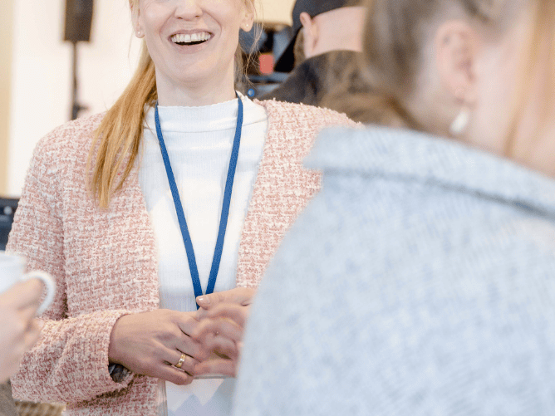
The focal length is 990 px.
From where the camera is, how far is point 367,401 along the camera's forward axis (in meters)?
0.80

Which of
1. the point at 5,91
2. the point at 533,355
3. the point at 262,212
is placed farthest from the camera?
the point at 5,91

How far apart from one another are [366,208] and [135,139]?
38.3 inches

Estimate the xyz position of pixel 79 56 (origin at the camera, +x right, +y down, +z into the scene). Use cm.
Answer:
(-97, -75, 477)

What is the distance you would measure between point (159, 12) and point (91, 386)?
677 mm

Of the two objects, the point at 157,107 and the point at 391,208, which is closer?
the point at 391,208

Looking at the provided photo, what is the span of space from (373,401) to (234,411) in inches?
7.1

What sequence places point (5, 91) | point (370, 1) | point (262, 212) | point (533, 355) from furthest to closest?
point (5, 91), point (262, 212), point (370, 1), point (533, 355)

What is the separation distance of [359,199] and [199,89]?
0.99 metres

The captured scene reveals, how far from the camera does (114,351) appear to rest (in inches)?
61.1

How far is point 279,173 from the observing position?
5.68 feet

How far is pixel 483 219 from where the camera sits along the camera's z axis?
0.82 metres

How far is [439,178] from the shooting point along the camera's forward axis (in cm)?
82

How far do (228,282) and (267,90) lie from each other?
159cm

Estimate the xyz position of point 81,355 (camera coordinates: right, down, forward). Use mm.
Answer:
(-309, 235, 1559)

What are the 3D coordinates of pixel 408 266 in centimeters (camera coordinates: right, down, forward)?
(10, 4, 80)

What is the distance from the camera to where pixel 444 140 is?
2.75 feet

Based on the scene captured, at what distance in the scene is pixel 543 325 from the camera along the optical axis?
773 millimetres

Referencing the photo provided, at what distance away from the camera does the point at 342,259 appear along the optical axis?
828 millimetres

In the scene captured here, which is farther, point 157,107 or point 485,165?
point 157,107

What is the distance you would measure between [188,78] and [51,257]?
41 centimetres

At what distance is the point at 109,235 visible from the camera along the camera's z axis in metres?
1.67
